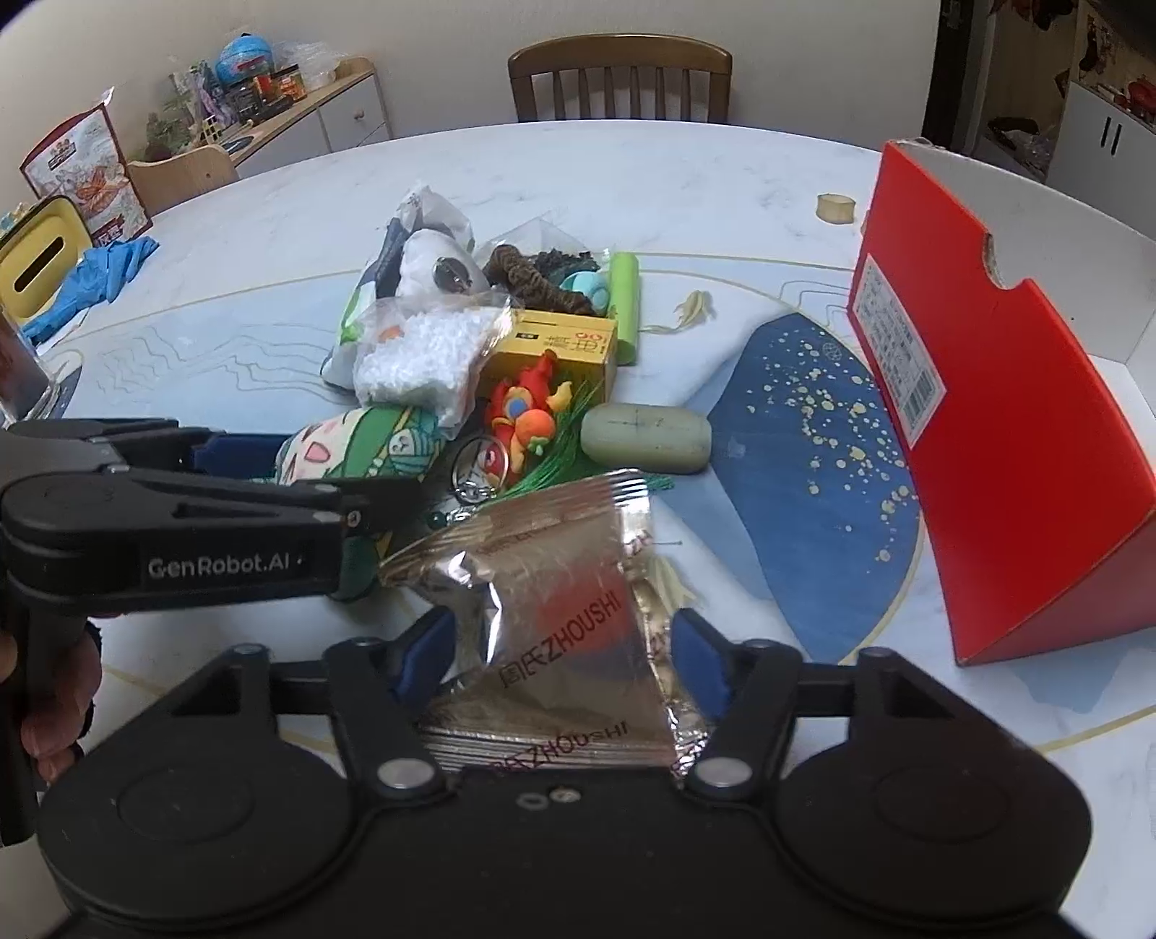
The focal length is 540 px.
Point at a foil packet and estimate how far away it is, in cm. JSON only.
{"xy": [555, 585], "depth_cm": 13.5}
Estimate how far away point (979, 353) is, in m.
0.145
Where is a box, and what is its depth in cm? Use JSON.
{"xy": [1001, 305], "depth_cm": 12.7}
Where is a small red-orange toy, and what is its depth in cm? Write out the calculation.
Position in the image: (519, 412)
Endpoints: (489, 482), (553, 353)
Size in the image = √((553 − 489)² + (482 − 353)²) = 144 px
Physical size ≈ 5.7 cm
Distance = focal length × physical size ÷ size in the image = 540 × 5.7 ÷ 144 = 21.4 cm
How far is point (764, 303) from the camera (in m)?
0.275
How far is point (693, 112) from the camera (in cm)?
91.7
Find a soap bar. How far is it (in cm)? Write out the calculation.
Position in the image: (648, 438)
Endpoints: (580, 432), (711, 444)
Size in the image = √((711 − 580)² + (444 − 432)²) = 132 px
Physical size ≈ 5.1 cm
Distance = focal length × physical size ÷ size in the image = 540 × 5.1 ÷ 132 = 20.9 cm
